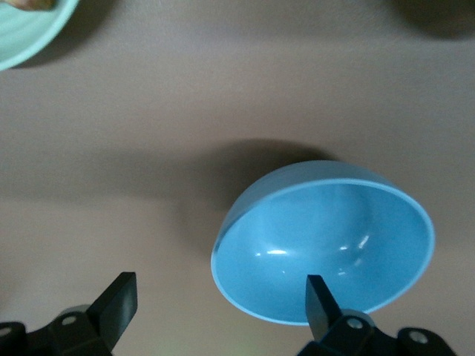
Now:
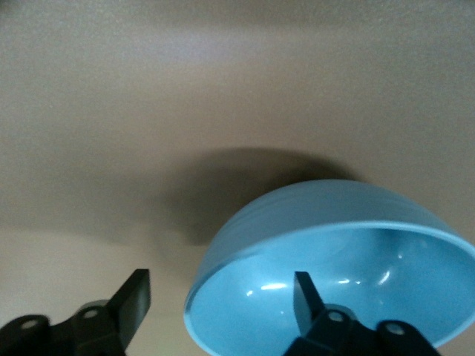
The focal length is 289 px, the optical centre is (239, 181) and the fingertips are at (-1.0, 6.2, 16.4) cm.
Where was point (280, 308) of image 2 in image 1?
[282, 269]
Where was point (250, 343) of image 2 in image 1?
[259, 293]
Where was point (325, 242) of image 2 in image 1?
[317, 214]
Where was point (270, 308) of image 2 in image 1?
[274, 267]
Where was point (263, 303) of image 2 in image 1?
[268, 264]
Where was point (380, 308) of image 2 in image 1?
[360, 266]
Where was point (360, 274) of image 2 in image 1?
[345, 240]
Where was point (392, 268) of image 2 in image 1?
[369, 231]
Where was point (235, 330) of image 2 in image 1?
[247, 281]
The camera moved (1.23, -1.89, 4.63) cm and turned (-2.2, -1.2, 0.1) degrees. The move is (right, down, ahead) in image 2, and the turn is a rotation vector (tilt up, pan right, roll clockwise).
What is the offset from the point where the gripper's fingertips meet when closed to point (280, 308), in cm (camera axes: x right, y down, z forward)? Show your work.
In image 1: (282, 269)
Lens distortion: small
With the camera's turn undone = (282, 269) rotated by (2.2, 1.2, -0.1) degrees = (288, 257)
Disparity in y = 257 - 308 = -51 px
Pixels from centre = 257 - 181 = 76 px
Depth = (focal length · move down - pixels from centre · move ahead) / disparity = (289 · (-1.89) - 76 · 4.63) / (-51) = (-546.21 - 351.88) / (-51) = -898.09 / (-51) = 17.6 cm
Right of the camera = (x - centre x) · depth / focal length = (280 - 239) · 17.6 / 289 = 2.5 cm
Down from the camera = (y - centre y) · depth / focal length = (308 - 181) · 17.6 / 289 = 7.7 cm
From the fingertips = (right, down, depth) - fingertips = (2.5, 7.7, 17.6) - (-1.0, 6.2, 16.4) = (3.5, 1.5, 1.2) cm
Would the fingertips close on that exact spot? maybe
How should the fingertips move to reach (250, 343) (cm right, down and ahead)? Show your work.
In image 1: (259, 293)
Lens distortion: small
With the camera's turn undone = (259, 293) rotated by (2.2, 1.2, -0.1) degrees = (265, 281)
Disparity in y = 281 - 343 = -62 px
Pixels from centre = 281 - 181 = 100 px
Depth = (focal length · move down - pixels from centre · move ahead) / disparity = (289 · (-1.89) - 100 · 4.63) / (-62) = (-546.21 - 463) / (-62) = -1009.21 / (-62) = 16.3 cm
Right of the camera ≈ 0.6 cm
Down from the camera ≈ 9.3 cm
From the fingertips = (right, down, depth) - fingertips = (0.6, 9.3, 16.3) - (-1.0, 6.2, 16.4) = (1.6, 3.1, -0.1) cm
Would the fingertips close on that exact spot? no
